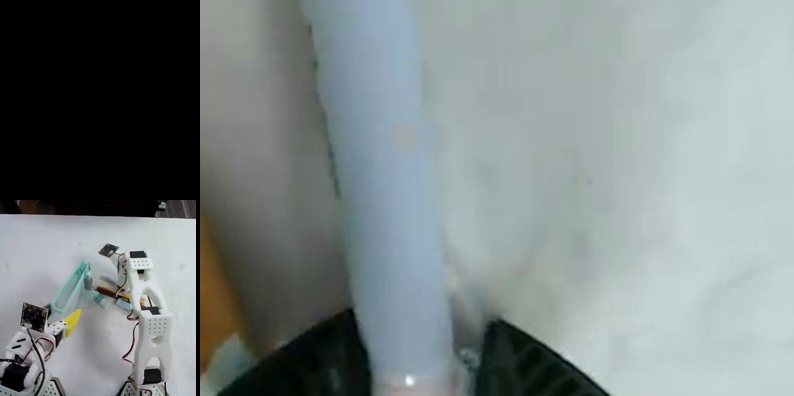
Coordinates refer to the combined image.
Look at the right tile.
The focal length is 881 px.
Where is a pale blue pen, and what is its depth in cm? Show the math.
Pixel: (373, 121)
Edge pixels: (344, 221), (438, 206)
Span in pixels = √((438 - 344)² + (221 - 206)²) = 95 px
True span ≈ 1.3 cm
Depth = focal length × true span / span in pixels = 881 × 1.3 / 95 = 12.1 cm
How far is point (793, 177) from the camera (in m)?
0.137
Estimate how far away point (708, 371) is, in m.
0.151
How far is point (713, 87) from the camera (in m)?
0.132
